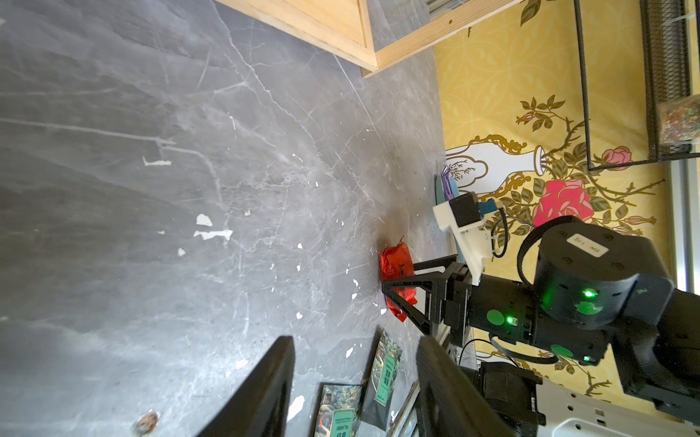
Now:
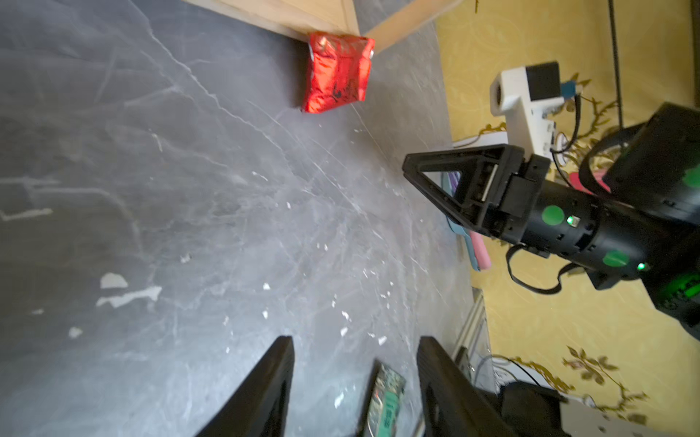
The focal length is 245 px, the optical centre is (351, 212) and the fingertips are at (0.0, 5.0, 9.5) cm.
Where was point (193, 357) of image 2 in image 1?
[250, 288]
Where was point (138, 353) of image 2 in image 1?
[217, 276]
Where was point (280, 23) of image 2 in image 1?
[319, 39]
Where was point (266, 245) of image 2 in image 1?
[300, 213]
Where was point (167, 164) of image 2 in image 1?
[238, 139]
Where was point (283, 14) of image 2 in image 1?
[320, 31]
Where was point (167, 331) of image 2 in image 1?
[234, 265]
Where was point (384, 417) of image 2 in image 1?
[384, 375]
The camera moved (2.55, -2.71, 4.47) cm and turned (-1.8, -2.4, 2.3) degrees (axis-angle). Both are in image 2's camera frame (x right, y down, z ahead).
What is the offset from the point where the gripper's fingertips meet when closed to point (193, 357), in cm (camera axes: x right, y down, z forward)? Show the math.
In image 1: (250, 288)
Lens distortion: small
With the camera's turn undone = (250, 288) rotated by (1.8, 2.4, -2.3) degrees = (266, 282)
Disparity in y = 282 - 357 = -75 px
Pixels from centre = 282 - 212 = 70 px
Depth = (focal length * move down - pixels from centre * move ahead) / disparity = (245 * (-2.71) - 70 * 4.47) / (-75) = (-663.95 - 312.9) / (-75) = -976.85 / (-75) = 13.0 cm
Right of the camera: about -8.4 cm
Down from the camera: about 7.2 cm
Offset = (right, down, depth) - fingertips = (-8.4, 7.2, 13.0) - (0.0, 5.0, 9.5) = (-8.4, 2.2, 3.5) cm
Is that point where the fingertips would close? no
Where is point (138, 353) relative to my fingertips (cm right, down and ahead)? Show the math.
In image 1: (217, 276)
Lens distortion: small
With the camera's turn undone = (217, 276) rotated by (1.8, 2.4, -2.3) degrees = (233, 272)
Disparity in x = 233 - 138 = 95 px
Pixels from centre = 233 - 351 = -118 px
Depth = (focal length * move right - pixels from centre * move ahead) / disparity = (245 * 2.55 - (-118) * 4.47) / 95 = (624.75 - (-527.46)) / 95 = 1152.21 / 95 = 12.1 cm
Right of the camera: about -10.6 cm
Down from the camera: about 6.6 cm
Offset = (right, down, depth) - fingertips = (-10.6, 6.6, 12.1) - (0.0, 5.0, 9.5) = (-10.6, 1.6, 2.6) cm
Is that point where the fingertips would close? no
